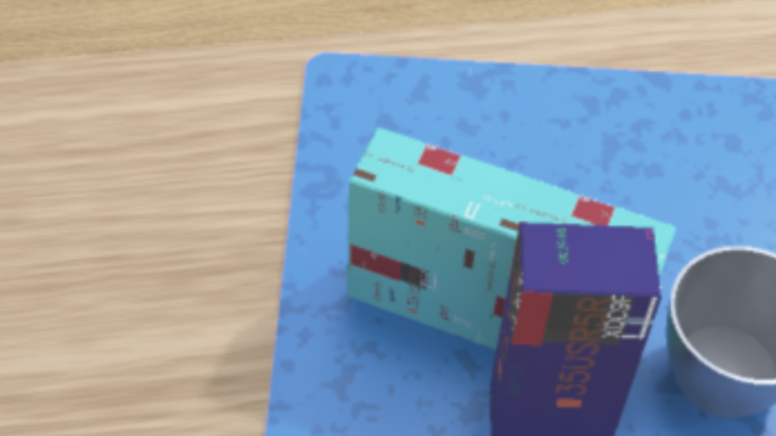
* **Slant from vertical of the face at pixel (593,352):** 0 deg
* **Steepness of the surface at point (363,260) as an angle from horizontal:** 90 deg
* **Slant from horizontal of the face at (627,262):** 0 deg
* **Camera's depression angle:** 54 deg
